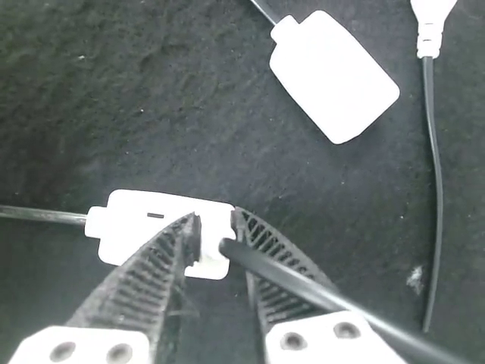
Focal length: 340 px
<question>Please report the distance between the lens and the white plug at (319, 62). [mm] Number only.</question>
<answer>139</answer>
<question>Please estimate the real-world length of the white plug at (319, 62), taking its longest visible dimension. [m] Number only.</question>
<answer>0.058</answer>
